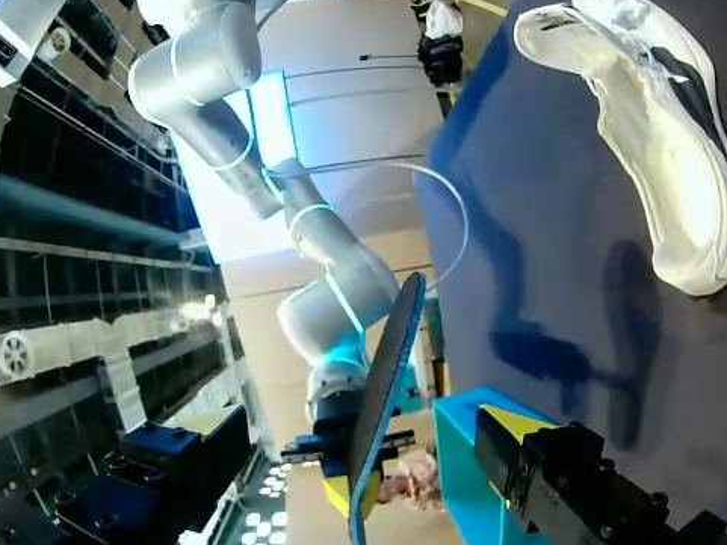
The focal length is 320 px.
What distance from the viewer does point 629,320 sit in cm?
26.2

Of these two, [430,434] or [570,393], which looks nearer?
[570,393]

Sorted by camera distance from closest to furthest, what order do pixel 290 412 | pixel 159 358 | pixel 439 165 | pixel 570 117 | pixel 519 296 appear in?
pixel 570 117 < pixel 519 296 < pixel 439 165 < pixel 290 412 < pixel 159 358

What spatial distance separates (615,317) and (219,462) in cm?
39.9

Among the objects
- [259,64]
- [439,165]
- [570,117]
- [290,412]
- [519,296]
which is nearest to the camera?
[570,117]

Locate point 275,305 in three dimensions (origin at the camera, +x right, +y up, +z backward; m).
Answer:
(-0.641, -0.240, -2.271)

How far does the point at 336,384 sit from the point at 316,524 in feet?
7.874

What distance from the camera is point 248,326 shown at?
2.276m

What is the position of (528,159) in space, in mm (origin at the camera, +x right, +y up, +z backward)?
(249, 175, -419)

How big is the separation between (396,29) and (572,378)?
109.77 inches

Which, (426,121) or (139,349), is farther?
(139,349)

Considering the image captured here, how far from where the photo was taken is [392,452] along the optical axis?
0.283m

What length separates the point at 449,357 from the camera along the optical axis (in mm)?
959

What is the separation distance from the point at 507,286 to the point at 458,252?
23.5 centimetres

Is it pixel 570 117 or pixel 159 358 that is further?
pixel 159 358

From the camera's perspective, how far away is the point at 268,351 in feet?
7.587

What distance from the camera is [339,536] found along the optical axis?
1779mm

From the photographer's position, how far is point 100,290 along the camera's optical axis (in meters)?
3.466

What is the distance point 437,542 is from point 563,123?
2416 millimetres

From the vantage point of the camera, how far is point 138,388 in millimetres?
3731

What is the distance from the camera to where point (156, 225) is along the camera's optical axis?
4.608m

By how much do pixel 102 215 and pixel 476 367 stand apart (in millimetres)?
4803

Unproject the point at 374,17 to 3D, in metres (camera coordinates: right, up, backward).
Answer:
(0.090, 2.179, -2.077)
